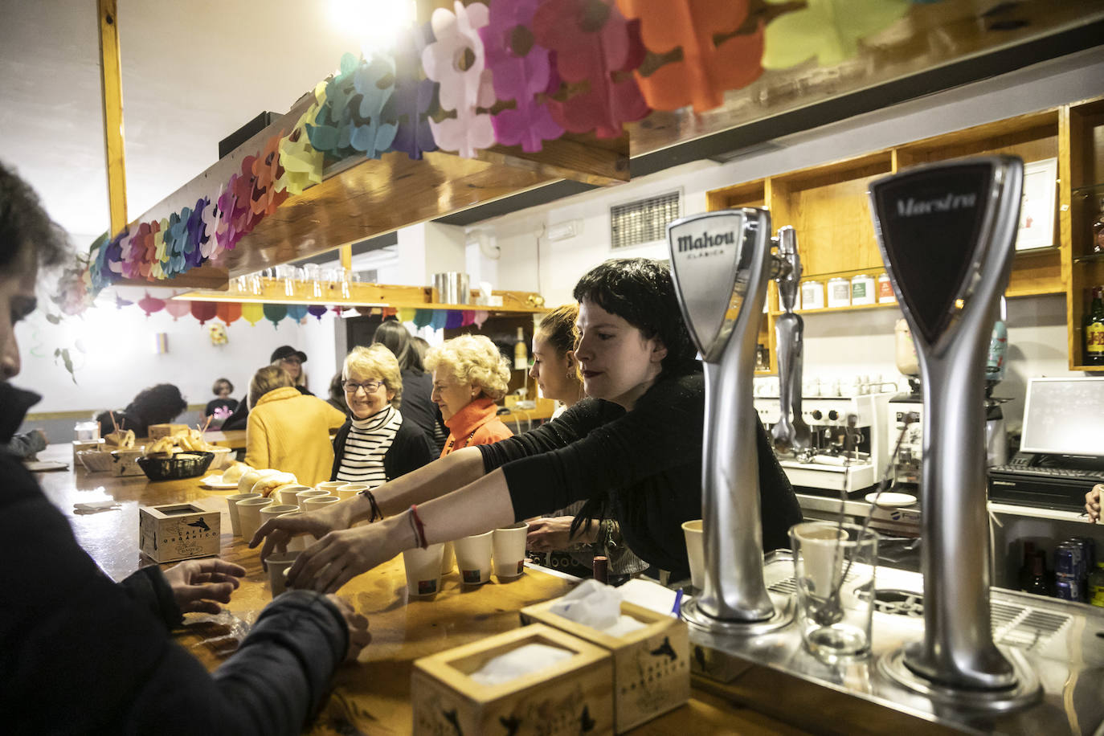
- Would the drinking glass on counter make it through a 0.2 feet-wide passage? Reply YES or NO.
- NO
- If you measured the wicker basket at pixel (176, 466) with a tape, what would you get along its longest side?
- 0.8 feet
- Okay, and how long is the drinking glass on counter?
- 0.5 feet
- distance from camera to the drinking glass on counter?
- 2.8 feet
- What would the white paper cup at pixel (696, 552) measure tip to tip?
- 0.3 feet
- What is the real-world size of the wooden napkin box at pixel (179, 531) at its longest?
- 0.5 feet
